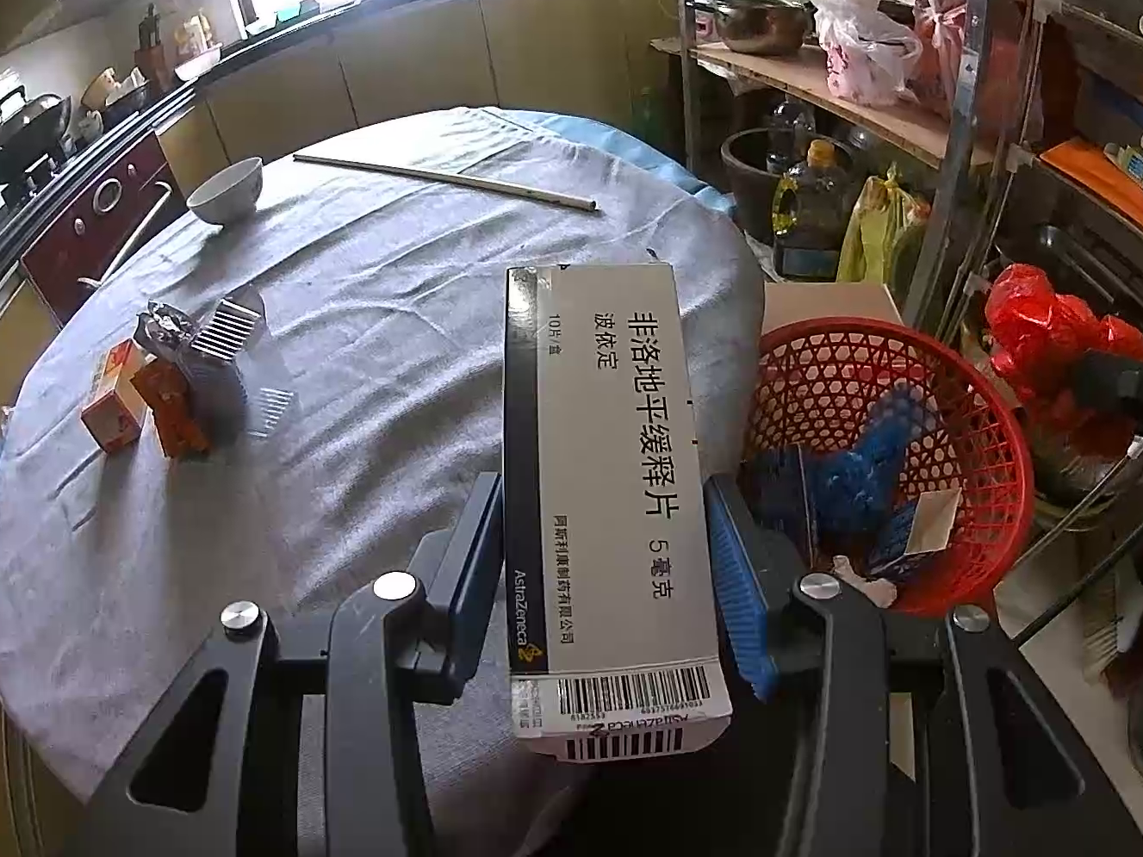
The width across the cardboard box at <608, 566> works out to 4.3 centimetres.
Looking at the cardboard box at <608, 566> and the white stick at <307, 158>, the camera sits closer to the cardboard box.
